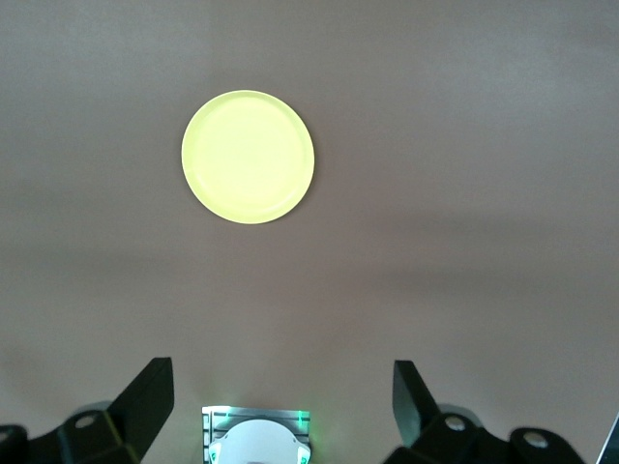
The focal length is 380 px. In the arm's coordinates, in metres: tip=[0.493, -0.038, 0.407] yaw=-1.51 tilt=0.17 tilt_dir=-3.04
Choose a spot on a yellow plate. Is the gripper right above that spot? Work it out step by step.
Yellow plate: pixel (249, 158)
Going straight down, the gripper lands at: (299, 199)
Error right in the image ≈ -0.071 m
Error up in the image ≈ 0.059 m
Image right, in the arm's axes = (cos(yaw), sin(yaw)) = (cos(-1.51), sin(-1.51)) = (0.061, -0.998)
Image up, in the arm's axes = (-sin(yaw), cos(yaw)) = (0.998, 0.061)
Move = error right · image right + error up · image up = -0.071 · (0.061, -0.998) + 0.059 · (0.998, 0.061) = (0.055, 0.074) m
Goal = tip + move = (0.493, -0.038) + (0.055, 0.074) = (0.548, 0.036) m
Distance to move = √(0.055² + 0.074²) = 0.092 m
Lined up (within 0.02 m)? 0.092 ≥ 0.02, so no
